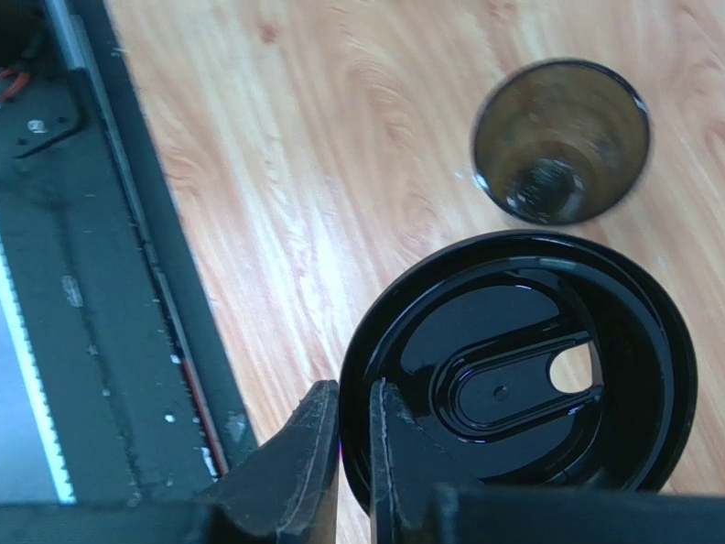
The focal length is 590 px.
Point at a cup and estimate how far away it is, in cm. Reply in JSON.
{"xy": [561, 140], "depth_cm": 38.2}
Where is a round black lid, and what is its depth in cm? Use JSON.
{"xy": [516, 364], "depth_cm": 15.3}
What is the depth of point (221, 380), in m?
0.452
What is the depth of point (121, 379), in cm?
45.0
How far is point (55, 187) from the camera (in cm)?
47.6
